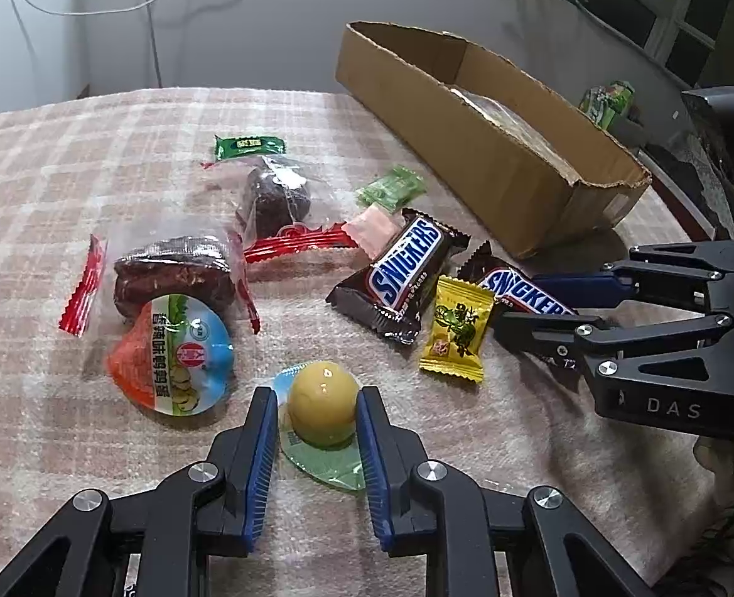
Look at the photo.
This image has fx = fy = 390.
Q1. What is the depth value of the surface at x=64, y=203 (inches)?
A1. 6.4 inches

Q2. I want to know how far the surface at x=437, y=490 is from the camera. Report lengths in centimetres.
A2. 7.3 centimetres

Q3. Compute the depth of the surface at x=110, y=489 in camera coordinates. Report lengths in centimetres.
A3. 9.6 centimetres

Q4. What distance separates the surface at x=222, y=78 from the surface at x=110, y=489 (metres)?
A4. 0.707 metres

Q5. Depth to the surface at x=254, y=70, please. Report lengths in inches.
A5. 23.5 inches

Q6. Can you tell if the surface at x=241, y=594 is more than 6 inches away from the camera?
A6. nope

